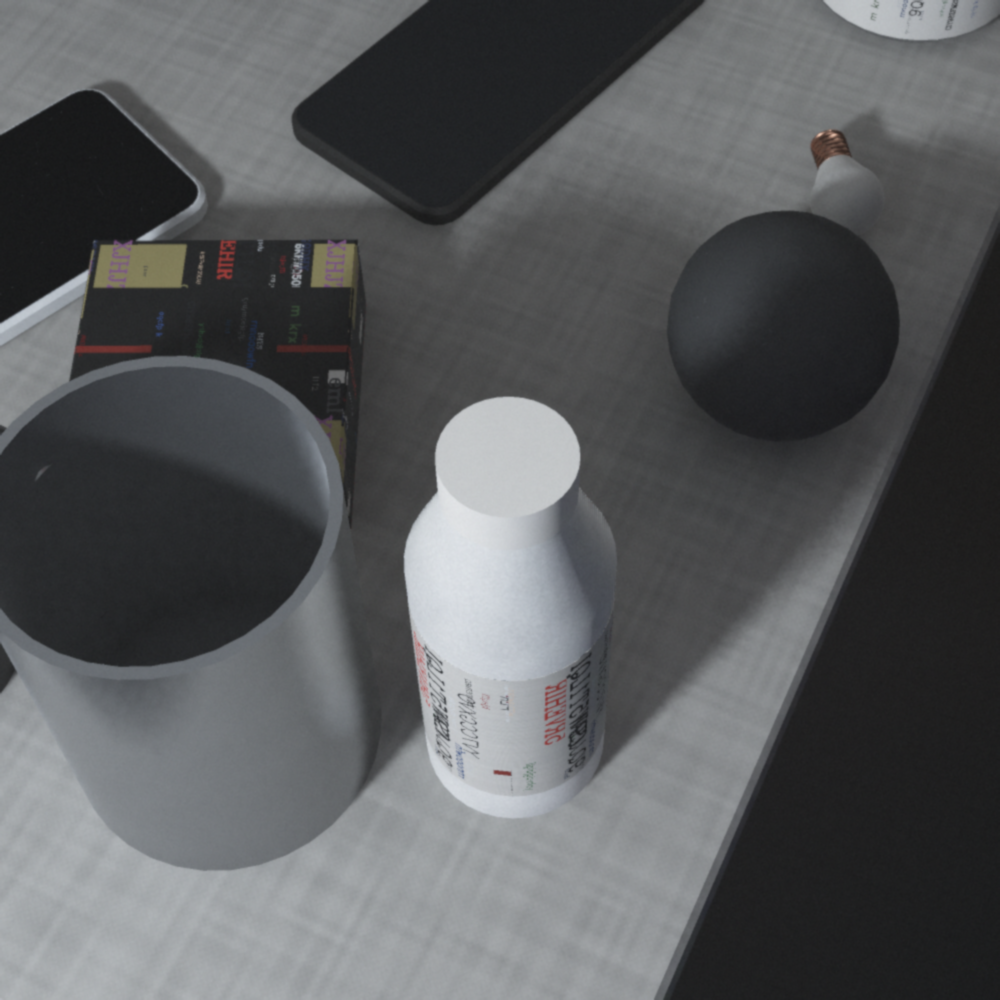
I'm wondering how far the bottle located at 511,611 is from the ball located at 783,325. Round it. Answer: 14 centimetres
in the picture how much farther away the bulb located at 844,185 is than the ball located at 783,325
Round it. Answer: 8 centimetres
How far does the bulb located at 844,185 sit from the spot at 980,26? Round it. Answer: 11 centimetres
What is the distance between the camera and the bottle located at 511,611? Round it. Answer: 38 centimetres
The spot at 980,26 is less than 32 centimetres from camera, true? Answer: no
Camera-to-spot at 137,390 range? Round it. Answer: 41 centimetres
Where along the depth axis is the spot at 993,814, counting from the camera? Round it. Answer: 125 centimetres
